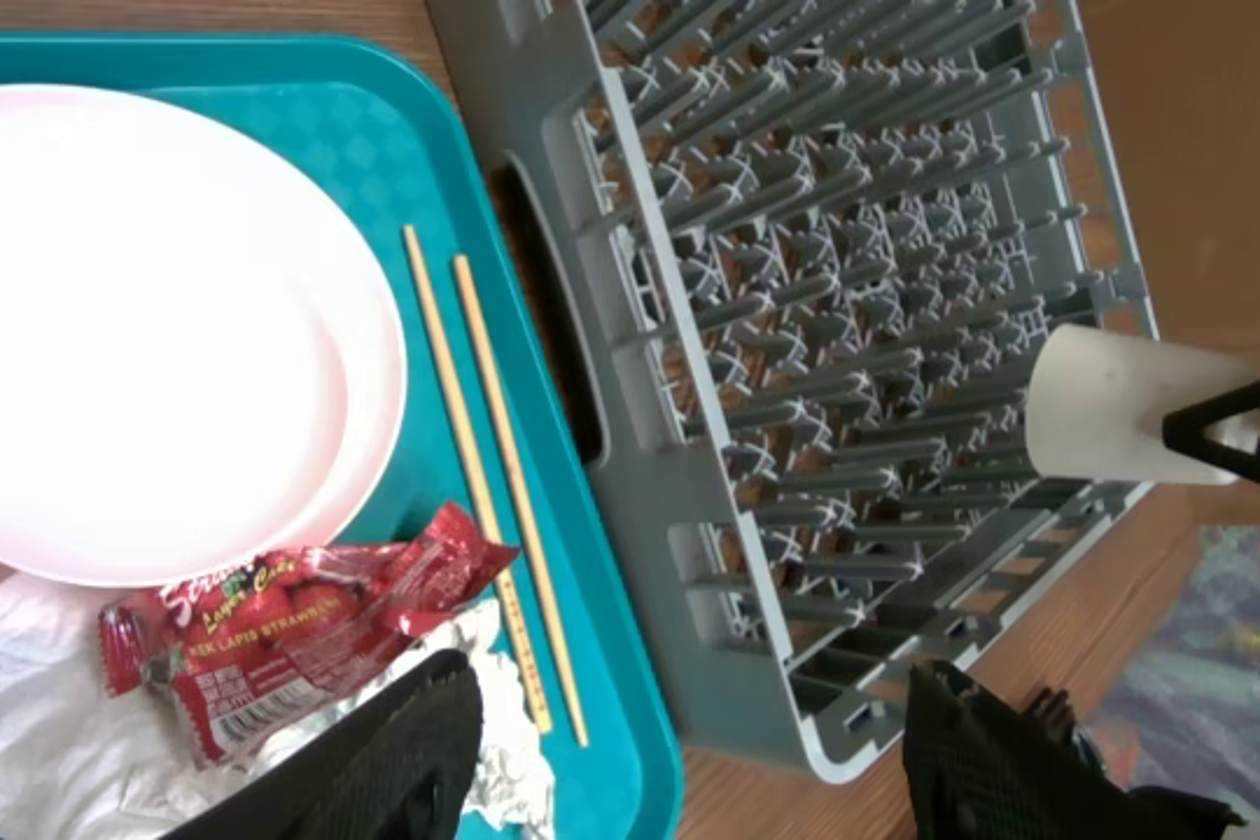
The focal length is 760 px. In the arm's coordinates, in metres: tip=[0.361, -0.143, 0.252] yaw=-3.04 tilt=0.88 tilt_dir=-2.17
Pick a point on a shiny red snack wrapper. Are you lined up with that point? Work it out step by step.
Shiny red snack wrapper: pixel (260, 640)
Where the gripper would land if lowered straight down: (301, 596)
Gap right in the image ≈ -0.013 m
Gap up in the image ≈ -0.014 m
Image right, in the arm's axes = (cos(yaw), sin(yaw)) = (cos(-3.04), sin(-3.04)) = (-0.995, -0.101)
Image up, in the arm's axes = (-sin(yaw), cos(yaw)) = (0.101, -0.995)
Move = gap right × image right + gap up × image up = -0.013 × (-0.995, -0.101) + (-0.014) × (0.101, -0.995) = (0.012, 0.015) m
Target = tip + move = (0.361, -0.143) + (0.012, 0.015) = (0.373, -0.128) m
Distance to move = √(0.012² + 0.015²) = 0.019 m
Lined up (within 0.02 m)? 0.019 < 0.02, so yes
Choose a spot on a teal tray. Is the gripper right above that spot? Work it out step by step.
Teal tray: pixel (323, 96)
Where the gripper would land if lowered straight down: (301, 596)
Gap right in the image ≈ -0.006 m (as if seen from straight overhead; perspective puts the point's pixel right of the landing spot)
Gap up in the image ≈ 0.210 m
Image right, in the arm's axes = (cos(yaw), sin(yaw)) = (cos(-3.04), sin(-3.04)) = (-0.995, -0.101)
Image up, in the arm's axes = (-sin(yaw), cos(yaw)) = (0.101, -0.995)
Move = gap right × image right + gap up × image up = -0.006 × (-0.995, -0.101) + 0.210 × (0.101, -0.995) = (0.027, -0.208) m
Target = tip + move = (0.361, -0.143) + (0.027, -0.208) = (0.388, -0.351) m
Distance to move = √(0.027² + (-0.208)²) = 0.210 m
Lined up (within 0.02 m)? 0.210 ≥ 0.02, so no
